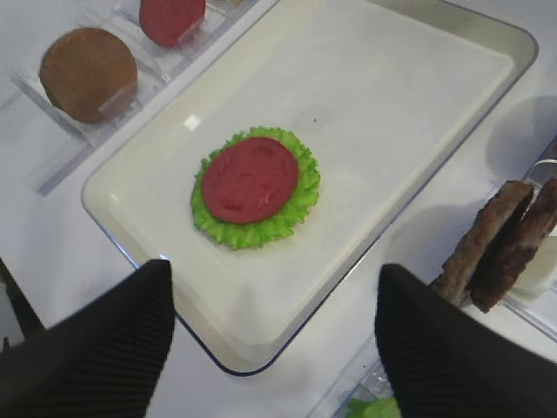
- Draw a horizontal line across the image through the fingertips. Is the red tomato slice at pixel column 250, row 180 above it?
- Yes.
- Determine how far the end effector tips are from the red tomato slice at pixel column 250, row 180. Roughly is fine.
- Something like 23 cm.
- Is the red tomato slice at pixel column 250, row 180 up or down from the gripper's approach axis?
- Move down.
